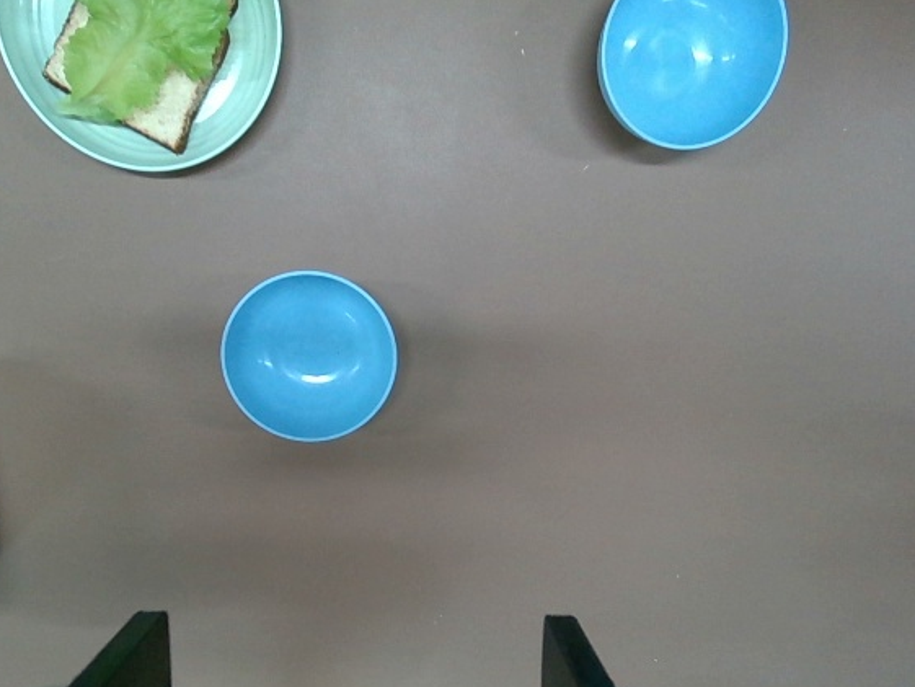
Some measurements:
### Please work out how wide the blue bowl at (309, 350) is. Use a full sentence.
To fit around the blue bowl at (309, 350), the fingers should spread 13.6 cm.

